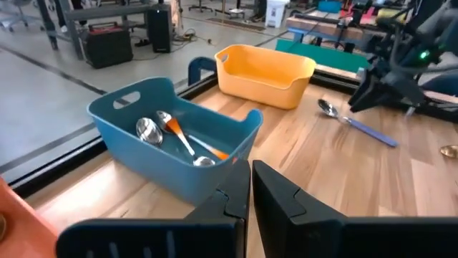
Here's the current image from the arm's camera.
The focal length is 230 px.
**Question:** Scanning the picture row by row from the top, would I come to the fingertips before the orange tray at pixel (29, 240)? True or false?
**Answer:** true

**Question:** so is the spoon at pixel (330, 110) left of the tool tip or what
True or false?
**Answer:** false

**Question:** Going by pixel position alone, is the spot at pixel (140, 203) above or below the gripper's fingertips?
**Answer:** below

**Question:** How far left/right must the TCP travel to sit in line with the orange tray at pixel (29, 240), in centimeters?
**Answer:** left 19.8 cm

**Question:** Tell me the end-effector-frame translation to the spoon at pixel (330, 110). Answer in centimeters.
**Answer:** right 19.8 cm, then down 7.0 cm, then forward 37.6 cm

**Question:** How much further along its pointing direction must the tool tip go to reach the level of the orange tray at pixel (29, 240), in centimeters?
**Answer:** 7.0 cm

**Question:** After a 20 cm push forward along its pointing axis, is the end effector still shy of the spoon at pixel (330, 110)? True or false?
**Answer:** true

